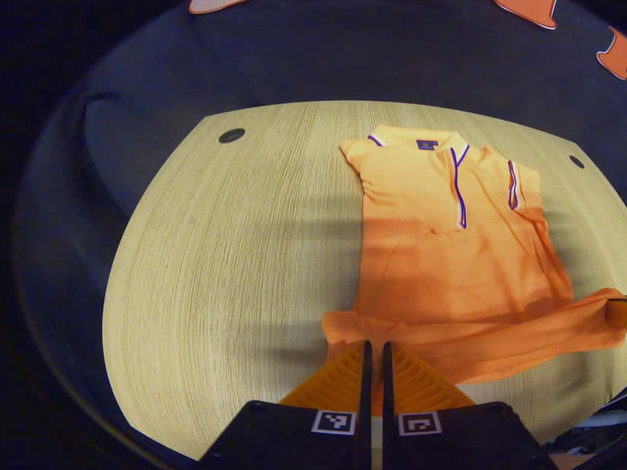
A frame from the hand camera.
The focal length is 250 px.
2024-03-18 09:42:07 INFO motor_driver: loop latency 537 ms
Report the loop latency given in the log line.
537 ms

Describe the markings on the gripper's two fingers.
Each one has a square black-and-white marker on it.

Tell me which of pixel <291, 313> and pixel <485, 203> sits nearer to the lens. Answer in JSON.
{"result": "pixel <291, 313>"}

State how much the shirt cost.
Can't tell from the photo.

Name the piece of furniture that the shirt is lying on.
A wooden table.

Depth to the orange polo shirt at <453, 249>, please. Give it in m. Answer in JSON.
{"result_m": 0.250}

